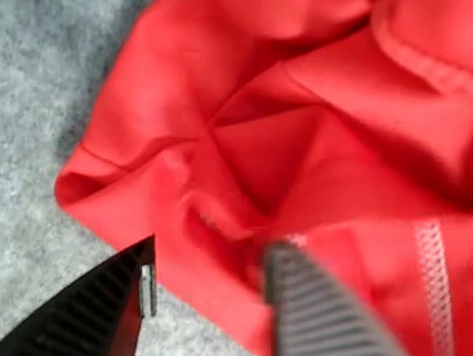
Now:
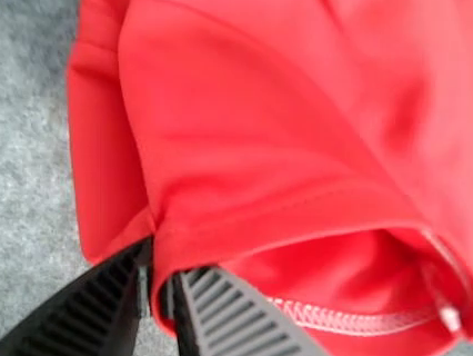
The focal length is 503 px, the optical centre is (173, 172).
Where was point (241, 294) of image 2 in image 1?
on the gripper
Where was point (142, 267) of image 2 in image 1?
on the gripper
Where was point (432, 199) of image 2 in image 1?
out of view
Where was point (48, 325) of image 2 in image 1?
on the gripper
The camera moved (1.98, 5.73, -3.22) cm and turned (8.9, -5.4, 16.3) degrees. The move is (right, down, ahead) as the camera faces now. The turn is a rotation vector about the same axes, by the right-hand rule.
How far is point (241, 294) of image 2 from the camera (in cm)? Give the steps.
Match in image 1: it moves with the camera, so can't triangulate
Estimated depth ≈ 10.3 cm
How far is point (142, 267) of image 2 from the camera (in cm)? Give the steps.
Match in image 1: it moves with the camera, so can't triangulate
Estimated depth ≈ 12.0 cm
